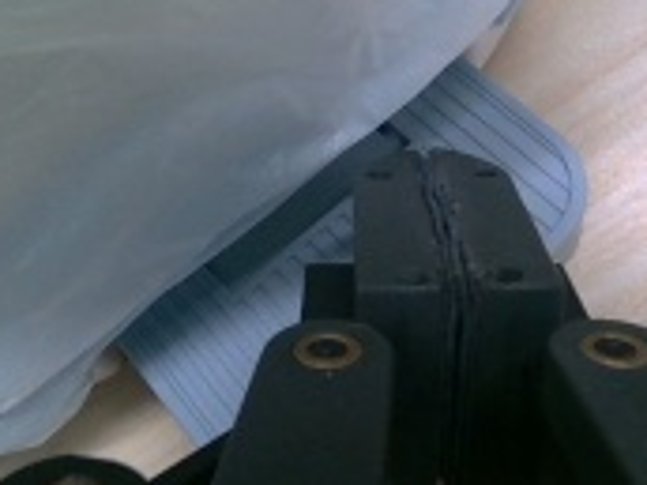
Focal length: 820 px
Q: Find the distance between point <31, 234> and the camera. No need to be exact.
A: 8 centimeters
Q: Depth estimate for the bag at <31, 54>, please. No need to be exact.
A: 6 centimeters
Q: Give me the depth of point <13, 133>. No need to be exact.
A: 7 centimeters
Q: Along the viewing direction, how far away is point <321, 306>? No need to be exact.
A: 9 centimeters
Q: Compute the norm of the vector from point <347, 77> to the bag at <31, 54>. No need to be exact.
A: 4 centimeters
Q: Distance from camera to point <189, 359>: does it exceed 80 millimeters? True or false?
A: true
